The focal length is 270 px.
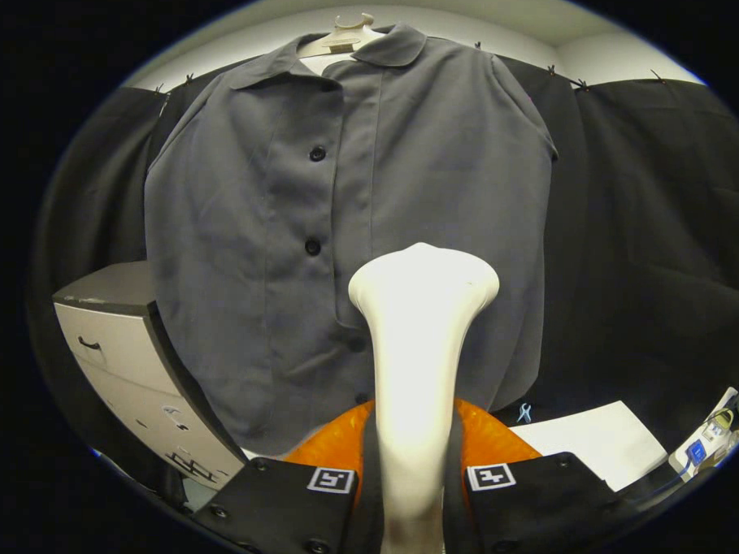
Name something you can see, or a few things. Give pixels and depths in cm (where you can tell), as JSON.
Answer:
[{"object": "grey button-up shirt", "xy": [390, 201], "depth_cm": 23.1}, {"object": "white sheet", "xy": [593, 443], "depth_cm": 35.3}, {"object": "white garment steamer", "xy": [419, 346], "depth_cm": 12.3}, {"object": "pale hanger", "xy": [343, 35]}, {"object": "grey drawer cabinet", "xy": [122, 353]}]

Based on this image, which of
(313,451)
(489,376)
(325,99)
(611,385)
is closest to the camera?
(313,451)

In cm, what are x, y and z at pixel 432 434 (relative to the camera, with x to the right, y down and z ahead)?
(2.4, 7.7, 9.2)

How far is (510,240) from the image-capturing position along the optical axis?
21.5 centimetres

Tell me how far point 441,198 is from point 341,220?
0.09 meters

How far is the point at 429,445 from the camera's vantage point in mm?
88

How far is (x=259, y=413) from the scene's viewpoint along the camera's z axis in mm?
270

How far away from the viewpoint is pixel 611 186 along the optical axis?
615 millimetres

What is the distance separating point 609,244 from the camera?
666 millimetres

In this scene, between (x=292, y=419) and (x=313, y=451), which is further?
(x=292, y=419)

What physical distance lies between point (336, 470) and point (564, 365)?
3.880 feet

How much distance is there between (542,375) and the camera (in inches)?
35.80

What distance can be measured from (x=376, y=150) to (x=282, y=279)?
0.535 ft

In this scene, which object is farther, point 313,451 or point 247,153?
point 247,153

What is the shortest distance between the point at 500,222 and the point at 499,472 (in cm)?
22.1

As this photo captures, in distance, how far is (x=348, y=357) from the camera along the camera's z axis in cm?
25.3

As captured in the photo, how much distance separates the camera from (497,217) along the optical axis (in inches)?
8.46

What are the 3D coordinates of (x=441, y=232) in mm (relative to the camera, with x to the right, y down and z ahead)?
(63, -46, 230)
